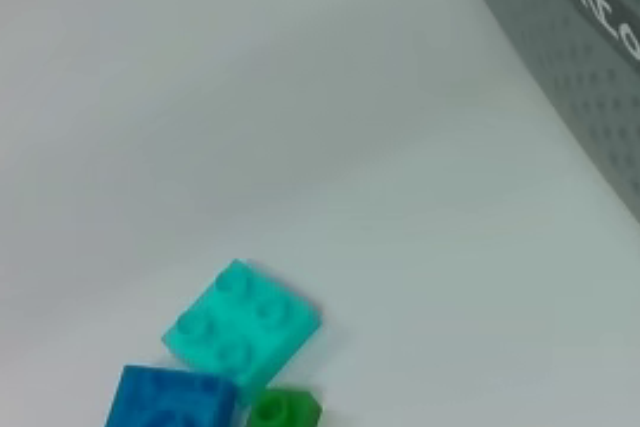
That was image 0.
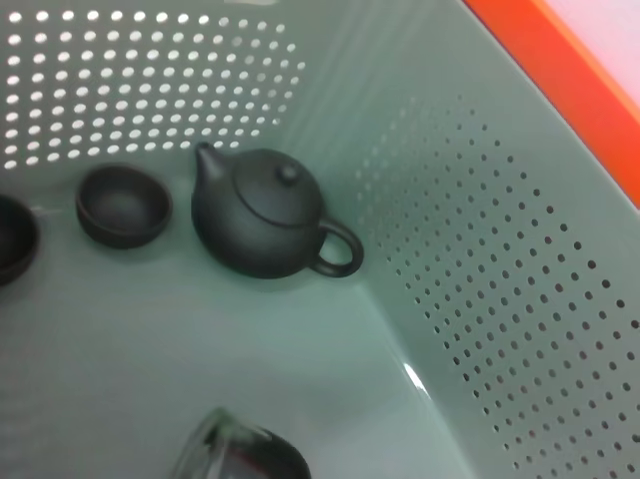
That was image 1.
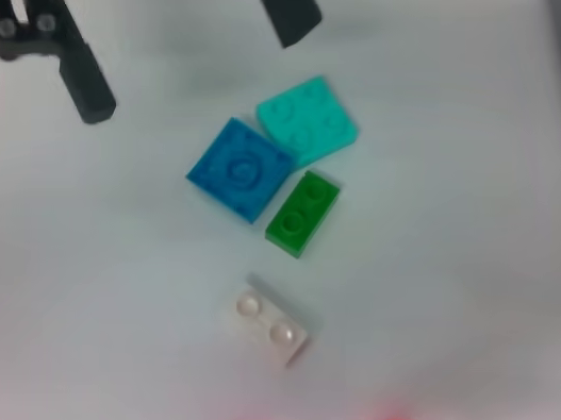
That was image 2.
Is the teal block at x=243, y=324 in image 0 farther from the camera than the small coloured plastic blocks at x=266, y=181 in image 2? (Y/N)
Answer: Y
